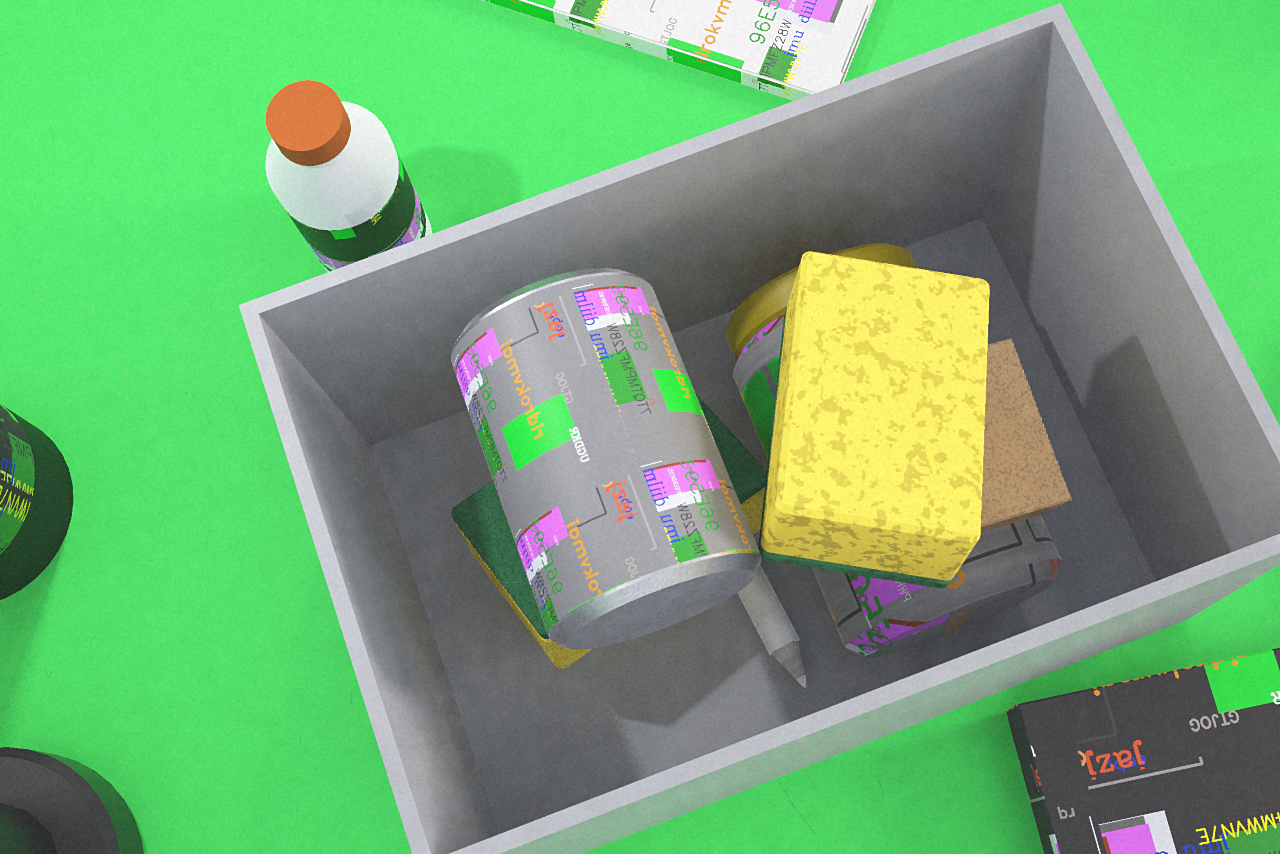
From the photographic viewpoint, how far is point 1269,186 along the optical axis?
70.2 cm

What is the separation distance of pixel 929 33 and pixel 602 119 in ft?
0.516

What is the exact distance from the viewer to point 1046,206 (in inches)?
24.28

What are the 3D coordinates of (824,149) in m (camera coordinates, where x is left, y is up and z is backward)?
(-0.067, 0.101, -0.573)

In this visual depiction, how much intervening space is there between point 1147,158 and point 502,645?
35.9 cm

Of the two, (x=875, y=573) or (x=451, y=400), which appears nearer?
(x=875, y=573)

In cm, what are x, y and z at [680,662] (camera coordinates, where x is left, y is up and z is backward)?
(-1.7, -9.8, -65.6)

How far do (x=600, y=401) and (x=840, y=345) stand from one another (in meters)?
0.082

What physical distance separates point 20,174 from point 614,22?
0.288 meters

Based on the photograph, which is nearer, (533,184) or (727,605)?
(727,605)

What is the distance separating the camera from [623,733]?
2.131 ft

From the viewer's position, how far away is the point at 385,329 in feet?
1.906

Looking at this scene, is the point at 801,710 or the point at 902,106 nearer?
the point at 902,106

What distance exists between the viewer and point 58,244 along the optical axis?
731 millimetres

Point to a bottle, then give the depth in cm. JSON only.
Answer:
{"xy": [339, 176], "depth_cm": 62.0}

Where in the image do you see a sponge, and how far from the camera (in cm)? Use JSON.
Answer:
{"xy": [878, 422], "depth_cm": 50.3}

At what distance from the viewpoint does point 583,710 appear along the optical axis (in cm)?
65.3

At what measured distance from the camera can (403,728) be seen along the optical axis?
1.676 feet

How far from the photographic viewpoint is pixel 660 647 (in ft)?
2.160
